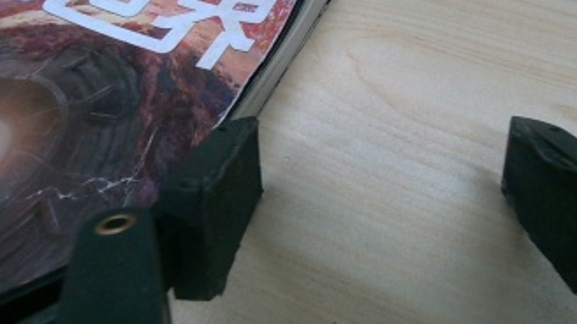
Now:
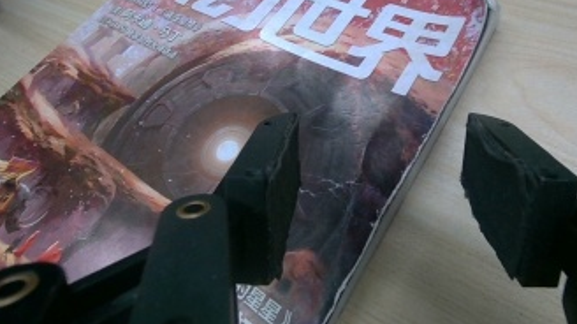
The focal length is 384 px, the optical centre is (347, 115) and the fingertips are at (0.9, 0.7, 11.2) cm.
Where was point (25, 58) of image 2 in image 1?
out of view
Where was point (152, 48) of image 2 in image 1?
out of view
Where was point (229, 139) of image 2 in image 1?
out of view
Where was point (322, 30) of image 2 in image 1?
[126, 0]
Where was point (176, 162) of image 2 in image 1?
out of view
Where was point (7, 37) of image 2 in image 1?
out of view
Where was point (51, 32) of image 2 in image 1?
out of view
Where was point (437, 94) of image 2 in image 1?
[244, 65]
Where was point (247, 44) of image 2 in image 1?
[22, 17]
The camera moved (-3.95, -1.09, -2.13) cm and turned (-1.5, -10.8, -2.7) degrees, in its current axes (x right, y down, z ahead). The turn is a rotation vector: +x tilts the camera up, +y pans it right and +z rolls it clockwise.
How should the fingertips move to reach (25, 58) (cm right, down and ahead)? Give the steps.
In image 1: out of view, so can't triangulate
Depth ≈ 19.8 cm
Right of the camera ≈ -16.8 cm
Down from the camera ≈ -3.0 cm
From the fingertips = (right, down, depth) − fingertips = (-16.8, -3.0, 19.8) − (0.9, 0.7, 11.2) = (-17.7, -3.7, 8.6) cm
If I closed now, would that point be between the fingertips? no
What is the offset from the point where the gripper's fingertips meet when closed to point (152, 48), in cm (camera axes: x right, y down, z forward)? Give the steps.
In image 1: out of view, so can't triangulate
Depth ≈ 17.9 cm
Right of the camera = (x − centre x) × depth ÷ focal length = (152 − 347) × 17.9 ÷ 384 = -9.1 cm
Down from the camera = (y − centre y) × depth ÷ focal length = (48 − 115) × 17.9 ÷ 384 = -3.1 cm
From the fingertips = (right, down, depth) − fingertips = (-9.1, -3.1, 17.9) − (0.9, 0.7, 11.2) = (-10.0, -3.8, 6.7) cm
If I closed now, would that point be between the fingertips? no
